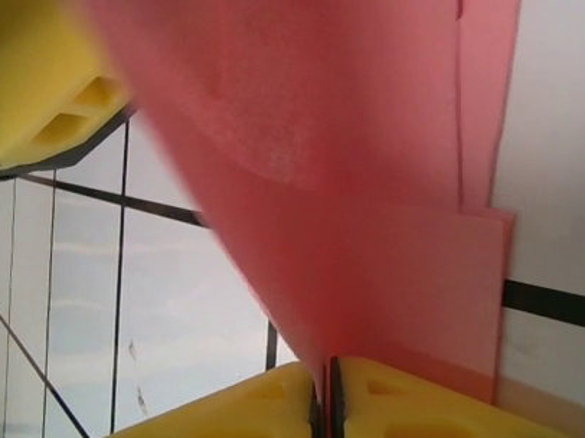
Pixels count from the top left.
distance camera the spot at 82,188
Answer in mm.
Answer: 249
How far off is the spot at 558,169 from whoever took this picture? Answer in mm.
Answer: 75
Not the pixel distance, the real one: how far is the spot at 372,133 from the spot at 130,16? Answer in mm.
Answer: 46
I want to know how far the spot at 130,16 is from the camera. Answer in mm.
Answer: 97
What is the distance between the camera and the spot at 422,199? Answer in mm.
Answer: 90
